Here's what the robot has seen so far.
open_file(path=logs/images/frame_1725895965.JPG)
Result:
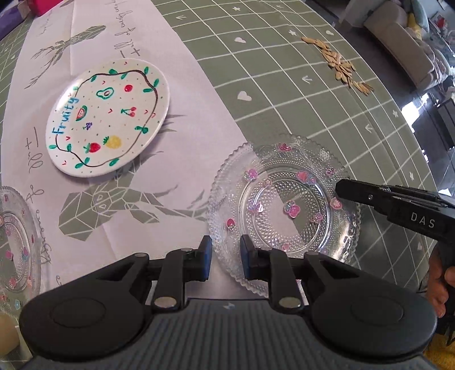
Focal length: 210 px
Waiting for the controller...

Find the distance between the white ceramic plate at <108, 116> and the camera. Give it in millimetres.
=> 184 mm
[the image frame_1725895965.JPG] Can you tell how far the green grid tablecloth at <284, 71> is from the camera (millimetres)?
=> 236 mm
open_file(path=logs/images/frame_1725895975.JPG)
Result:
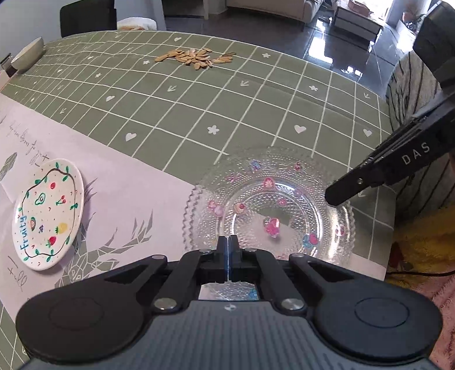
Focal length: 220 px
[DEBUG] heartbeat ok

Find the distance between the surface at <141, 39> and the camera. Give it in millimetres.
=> 389 mm
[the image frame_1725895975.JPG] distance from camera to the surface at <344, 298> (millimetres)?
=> 56 mm
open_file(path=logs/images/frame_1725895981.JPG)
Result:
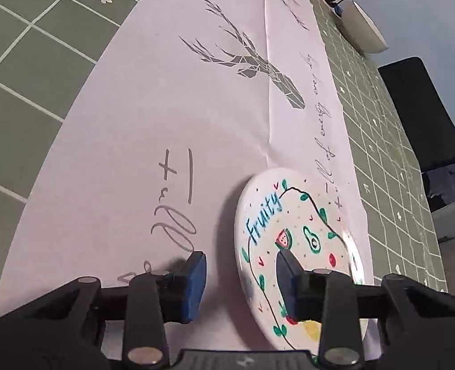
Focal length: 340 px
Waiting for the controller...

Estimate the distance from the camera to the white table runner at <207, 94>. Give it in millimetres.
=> 243 mm
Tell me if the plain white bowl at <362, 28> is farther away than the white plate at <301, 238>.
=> yes
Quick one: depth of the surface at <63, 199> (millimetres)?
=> 137 mm
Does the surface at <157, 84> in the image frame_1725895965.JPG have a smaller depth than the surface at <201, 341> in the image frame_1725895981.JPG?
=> no
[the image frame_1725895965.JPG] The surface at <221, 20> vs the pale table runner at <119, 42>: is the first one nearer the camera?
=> no
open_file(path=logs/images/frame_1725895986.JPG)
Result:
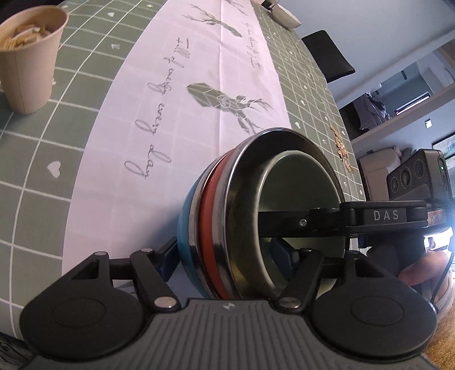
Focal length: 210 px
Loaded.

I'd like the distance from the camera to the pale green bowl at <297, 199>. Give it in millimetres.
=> 152 mm
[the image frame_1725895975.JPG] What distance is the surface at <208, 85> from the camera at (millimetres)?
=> 295 mm
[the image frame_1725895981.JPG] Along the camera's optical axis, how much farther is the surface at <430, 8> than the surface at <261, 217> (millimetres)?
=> 629 mm
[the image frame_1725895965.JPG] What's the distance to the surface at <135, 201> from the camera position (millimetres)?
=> 175 mm
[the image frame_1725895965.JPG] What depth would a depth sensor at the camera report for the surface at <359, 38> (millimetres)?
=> 1507 mm
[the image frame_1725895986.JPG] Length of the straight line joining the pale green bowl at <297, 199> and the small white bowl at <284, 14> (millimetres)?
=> 932 mm
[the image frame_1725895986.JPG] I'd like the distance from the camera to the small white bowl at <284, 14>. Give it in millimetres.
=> 656 mm
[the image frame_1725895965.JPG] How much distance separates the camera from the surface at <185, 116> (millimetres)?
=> 200 mm
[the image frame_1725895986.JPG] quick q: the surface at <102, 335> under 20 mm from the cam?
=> no
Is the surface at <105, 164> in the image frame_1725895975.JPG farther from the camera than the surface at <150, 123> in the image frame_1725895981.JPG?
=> yes
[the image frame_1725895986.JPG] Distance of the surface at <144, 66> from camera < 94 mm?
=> no
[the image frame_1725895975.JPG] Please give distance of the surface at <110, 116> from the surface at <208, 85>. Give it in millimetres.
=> 152 mm
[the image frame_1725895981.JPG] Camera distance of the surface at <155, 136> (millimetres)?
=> 192 mm
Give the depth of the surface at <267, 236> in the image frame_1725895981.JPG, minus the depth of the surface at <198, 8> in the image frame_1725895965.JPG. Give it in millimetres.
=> -42 mm
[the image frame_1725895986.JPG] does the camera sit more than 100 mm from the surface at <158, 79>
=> yes
